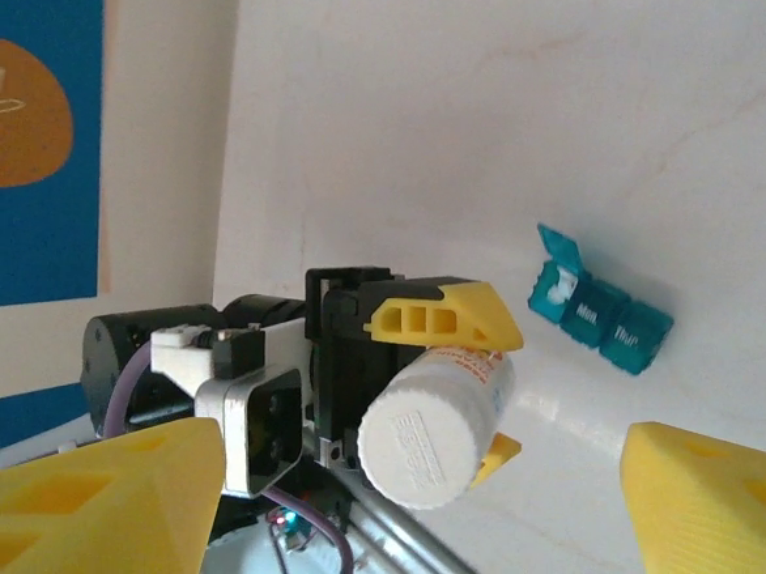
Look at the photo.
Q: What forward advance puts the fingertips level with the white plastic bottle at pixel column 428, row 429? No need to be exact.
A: It's 55 millimetres.
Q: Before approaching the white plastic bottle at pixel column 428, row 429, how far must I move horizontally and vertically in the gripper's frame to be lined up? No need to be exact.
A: Move the gripper 2 millimetres right and 51 millimetres down.
